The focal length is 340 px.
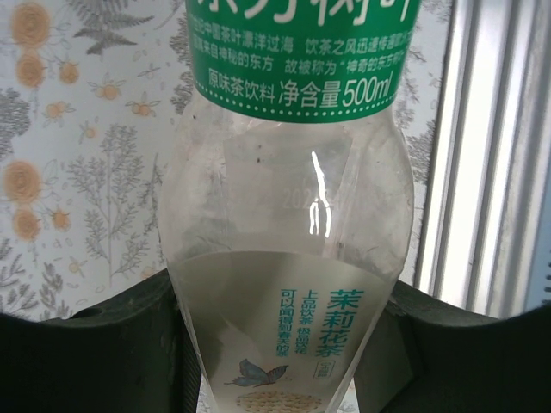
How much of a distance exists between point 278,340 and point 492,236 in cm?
27.7

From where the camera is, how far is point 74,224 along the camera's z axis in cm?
32.5

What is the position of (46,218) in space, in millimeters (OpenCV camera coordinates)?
(-222, 11, 328)

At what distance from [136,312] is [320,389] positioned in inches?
2.43

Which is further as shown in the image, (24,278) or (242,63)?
(24,278)

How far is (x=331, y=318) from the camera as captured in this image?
73mm

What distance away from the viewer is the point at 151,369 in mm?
76

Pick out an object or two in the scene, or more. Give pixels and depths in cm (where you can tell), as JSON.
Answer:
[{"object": "shiny green-and-white film label", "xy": [301, 52]}, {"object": "bottle", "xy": [284, 215], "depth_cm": 6.3}]

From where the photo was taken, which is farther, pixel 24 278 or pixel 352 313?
pixel 24 278

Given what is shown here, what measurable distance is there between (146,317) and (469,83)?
30.3cm

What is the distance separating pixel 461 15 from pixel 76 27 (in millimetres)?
334

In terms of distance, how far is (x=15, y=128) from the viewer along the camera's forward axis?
322 mm

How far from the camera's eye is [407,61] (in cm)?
27.8

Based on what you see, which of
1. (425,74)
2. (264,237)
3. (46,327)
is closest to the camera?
(46,327)

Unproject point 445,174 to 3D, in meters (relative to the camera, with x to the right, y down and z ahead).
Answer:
(0.146, -0.028, 0.283)

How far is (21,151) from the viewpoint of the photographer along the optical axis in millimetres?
324

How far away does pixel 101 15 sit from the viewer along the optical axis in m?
0.302

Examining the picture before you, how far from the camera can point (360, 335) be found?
3.22 inches
